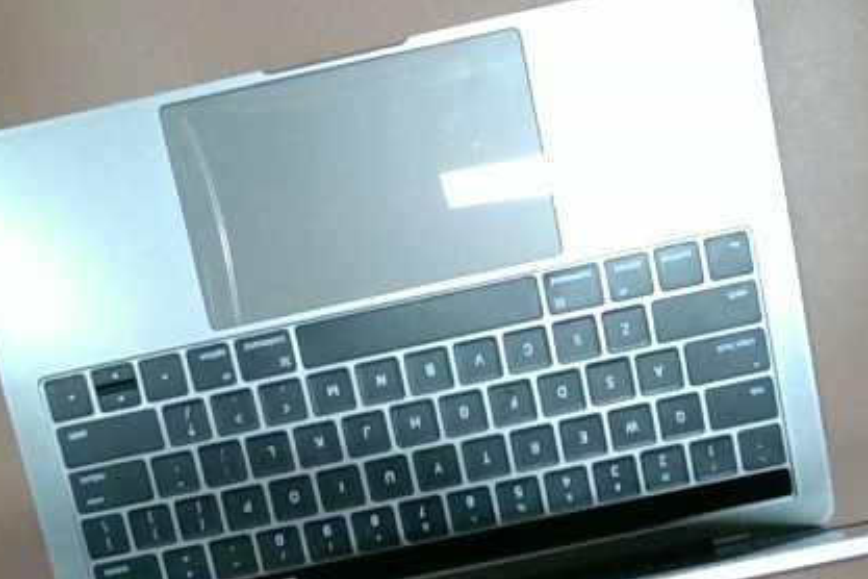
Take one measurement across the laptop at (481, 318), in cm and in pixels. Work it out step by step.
Actual span: about 30.0 cm
Edge pixels: (14, 420), (791, 251)
Apparent span = sqrt((791 - 14)^2 + (420 - 251)^2) = 795 px
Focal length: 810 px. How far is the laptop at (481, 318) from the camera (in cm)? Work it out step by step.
Depth = focal length * actual span / apparent span = 810 * 30.0 / 795 = 30.6 cm
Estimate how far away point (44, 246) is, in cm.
30.0
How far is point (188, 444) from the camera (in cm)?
30.8
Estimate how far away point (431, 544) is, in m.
0.31
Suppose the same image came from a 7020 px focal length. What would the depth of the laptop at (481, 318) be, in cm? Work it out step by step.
Depth = focal length * actual span / apparent span = 7020 * 30.0 / 795 = 264.9 cm
